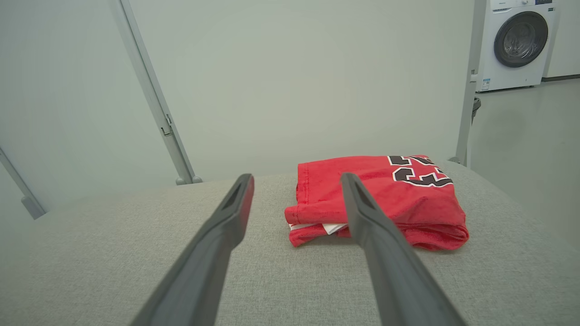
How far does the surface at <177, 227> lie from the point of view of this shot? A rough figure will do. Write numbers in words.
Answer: thirty-six centimetres
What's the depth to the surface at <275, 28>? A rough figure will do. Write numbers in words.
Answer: sixty centimetres
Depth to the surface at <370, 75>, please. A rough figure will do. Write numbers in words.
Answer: sixty-one centimetres
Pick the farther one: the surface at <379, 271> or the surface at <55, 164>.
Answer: the surface at <55, 164>
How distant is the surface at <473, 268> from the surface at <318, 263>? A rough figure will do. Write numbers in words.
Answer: sixteen centimetres
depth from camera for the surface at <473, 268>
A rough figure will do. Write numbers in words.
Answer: twenty-two centimetres
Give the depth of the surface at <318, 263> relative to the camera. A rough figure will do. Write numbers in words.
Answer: twenty-six centimetres
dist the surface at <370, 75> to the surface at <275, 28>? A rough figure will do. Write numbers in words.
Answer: twenty-nine centimetres
